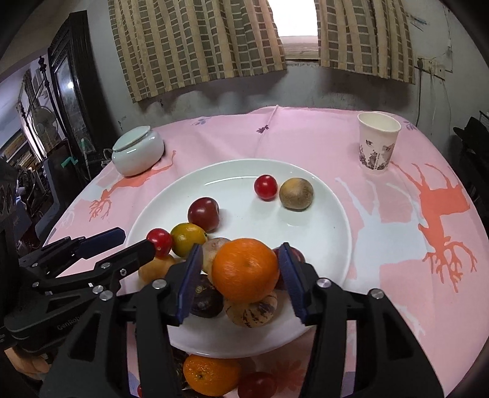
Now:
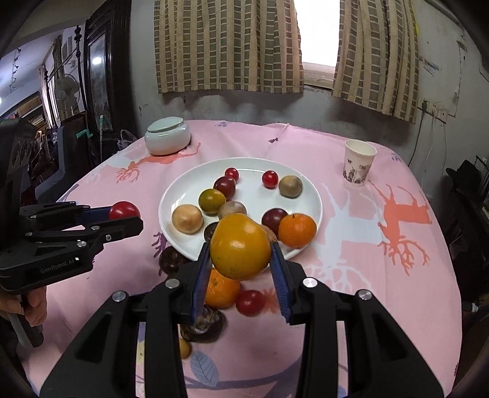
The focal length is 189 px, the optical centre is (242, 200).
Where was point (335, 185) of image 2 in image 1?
[354, 177]
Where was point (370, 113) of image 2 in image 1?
[365, 78]
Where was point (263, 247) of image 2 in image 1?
moved
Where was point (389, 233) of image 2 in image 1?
[433, 237]
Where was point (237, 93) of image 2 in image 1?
[215, 84]
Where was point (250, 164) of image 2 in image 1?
[237, 169]
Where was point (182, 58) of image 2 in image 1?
[148, 60]
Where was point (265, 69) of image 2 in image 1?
[239, 51]
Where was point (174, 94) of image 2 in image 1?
[149, 100]
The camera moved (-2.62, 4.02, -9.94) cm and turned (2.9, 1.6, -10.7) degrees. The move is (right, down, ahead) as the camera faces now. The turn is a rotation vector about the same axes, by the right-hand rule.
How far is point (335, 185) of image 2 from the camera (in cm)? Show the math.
Same point in image 1: (354, 177)
Lens distortion: too large to triangulate
Depth ≈ 35.2 cm
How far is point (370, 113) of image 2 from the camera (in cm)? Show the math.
Same point in image 1: (365, 78)
Lens distortion: too large to triangulate
Depth ≈ 74.8 cm
